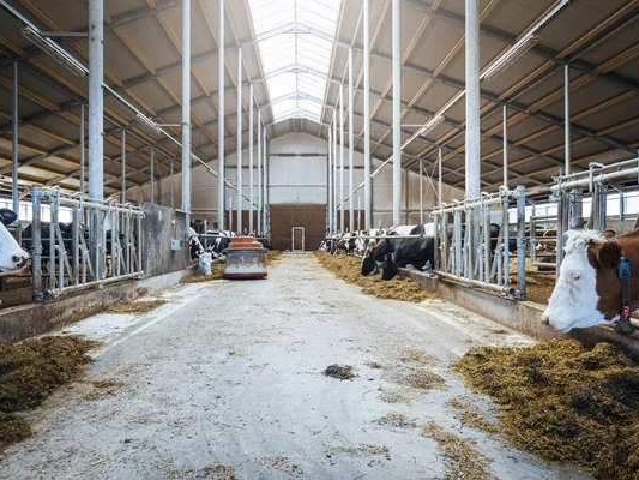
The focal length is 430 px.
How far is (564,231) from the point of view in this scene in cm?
409

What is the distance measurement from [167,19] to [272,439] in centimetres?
1349

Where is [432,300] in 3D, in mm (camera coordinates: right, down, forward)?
(1732, 935, 6624)

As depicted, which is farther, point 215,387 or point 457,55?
point 457,55

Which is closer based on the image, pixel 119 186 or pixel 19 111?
pixel 19 111

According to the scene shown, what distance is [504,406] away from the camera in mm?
2434

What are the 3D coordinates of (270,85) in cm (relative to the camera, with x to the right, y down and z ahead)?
(-277, -860, 2367)

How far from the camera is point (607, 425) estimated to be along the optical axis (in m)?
2.10

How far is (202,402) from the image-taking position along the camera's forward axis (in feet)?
8.07

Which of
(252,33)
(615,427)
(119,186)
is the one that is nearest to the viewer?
(615,427)

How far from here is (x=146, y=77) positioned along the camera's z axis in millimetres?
15014

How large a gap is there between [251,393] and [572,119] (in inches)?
667

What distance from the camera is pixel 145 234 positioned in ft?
25.0

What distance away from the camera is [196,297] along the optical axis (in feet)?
23.3

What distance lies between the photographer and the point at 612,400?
2.27 metres

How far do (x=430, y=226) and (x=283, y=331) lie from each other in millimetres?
6515

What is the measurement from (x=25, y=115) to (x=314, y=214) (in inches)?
767

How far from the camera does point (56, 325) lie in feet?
14.5

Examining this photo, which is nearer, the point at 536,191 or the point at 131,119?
the point at 536,191

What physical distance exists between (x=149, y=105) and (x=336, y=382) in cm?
1779

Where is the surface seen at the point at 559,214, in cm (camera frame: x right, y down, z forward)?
(223, -24, 404)

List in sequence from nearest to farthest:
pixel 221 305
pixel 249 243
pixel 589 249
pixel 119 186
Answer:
pixel 589 249
pixel 221 305
pixel 249 243
pixel 119 186

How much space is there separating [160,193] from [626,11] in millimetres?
26400
